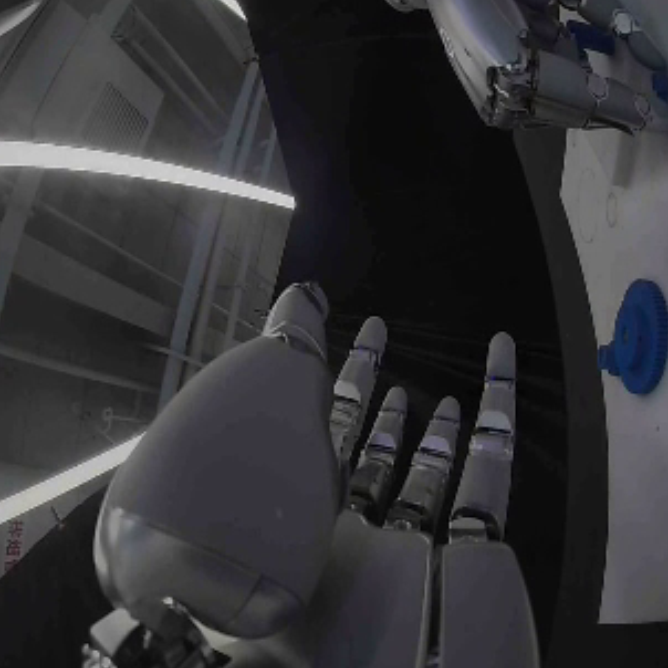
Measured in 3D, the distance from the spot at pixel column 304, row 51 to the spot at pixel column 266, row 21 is 0.27 metres.
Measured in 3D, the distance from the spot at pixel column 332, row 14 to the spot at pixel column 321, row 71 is 0.24 metres.
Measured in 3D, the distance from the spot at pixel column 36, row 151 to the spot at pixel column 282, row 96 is 1.29 metres.
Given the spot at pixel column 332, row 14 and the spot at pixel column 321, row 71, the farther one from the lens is the spot at pixel column 321, row 71.
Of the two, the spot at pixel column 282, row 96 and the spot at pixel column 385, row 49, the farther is the spot at pixel column 282, row 96.
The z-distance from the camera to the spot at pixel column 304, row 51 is 1.26 metres.
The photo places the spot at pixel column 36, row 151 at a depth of 0.75 metres.
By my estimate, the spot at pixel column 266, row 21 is 1.22 metres from the camera.
